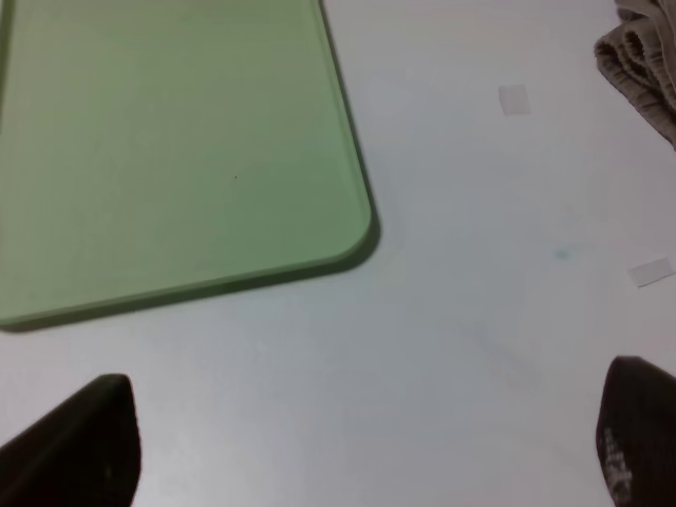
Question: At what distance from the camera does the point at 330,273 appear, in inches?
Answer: Maybe 14.6 inches.

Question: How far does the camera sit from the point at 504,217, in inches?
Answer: 15.2 inches.

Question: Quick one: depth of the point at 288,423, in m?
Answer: It's about 0.331 meters away.

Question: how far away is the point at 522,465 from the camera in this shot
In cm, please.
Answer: It's about 31.4 centimeters away.

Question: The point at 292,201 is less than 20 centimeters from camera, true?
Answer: no

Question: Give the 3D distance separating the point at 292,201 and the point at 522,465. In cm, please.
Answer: I get 19.2 centimeters.

